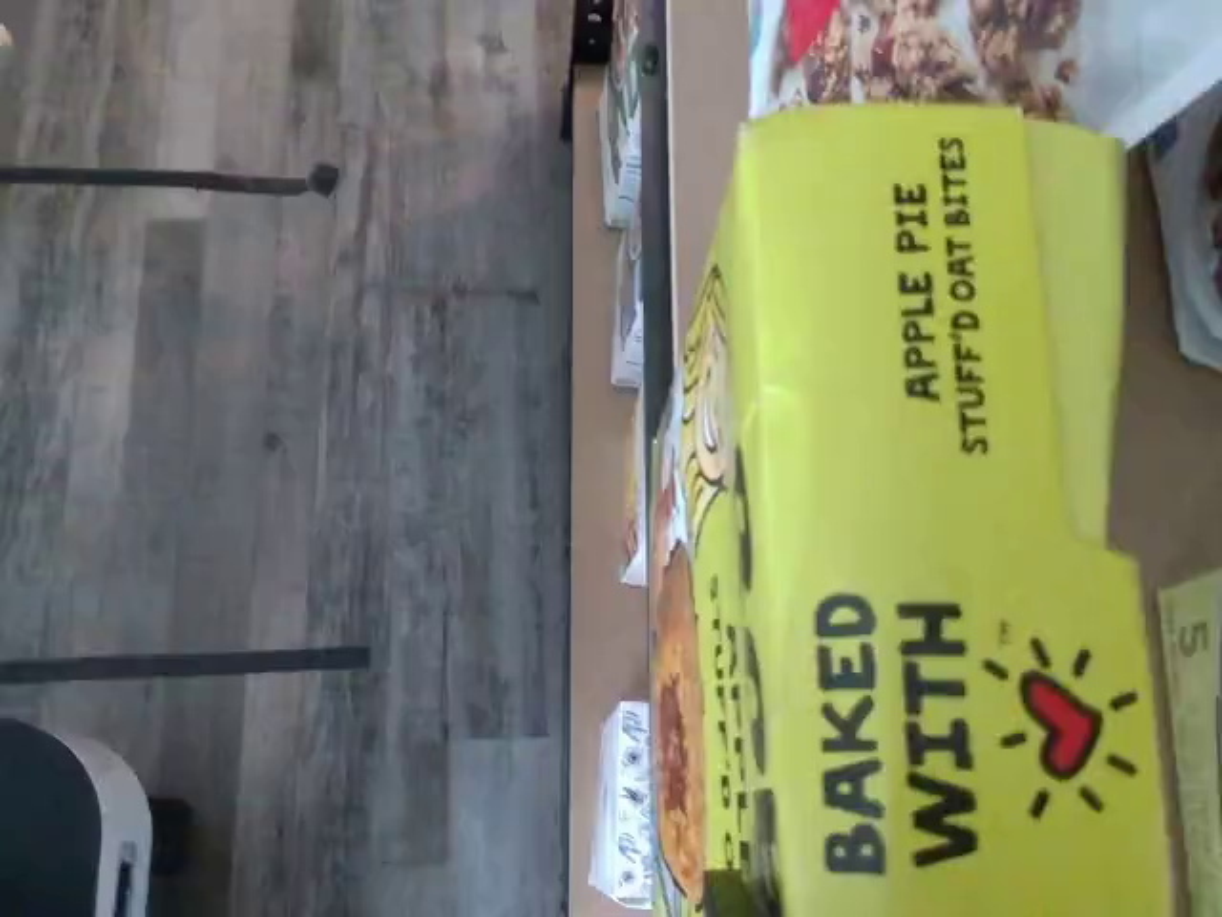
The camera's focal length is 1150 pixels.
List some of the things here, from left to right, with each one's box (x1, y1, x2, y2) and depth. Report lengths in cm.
white patterned box: [590, 701, 653, 909]; 72.8 cm
granola bag: [598, 0, 642, 229]; 95.8 cm
granola bag: [611, 206, 643, 390]; 96.6 cm
granola bag: [750, 0, 1222, 145]; 21.4 cm

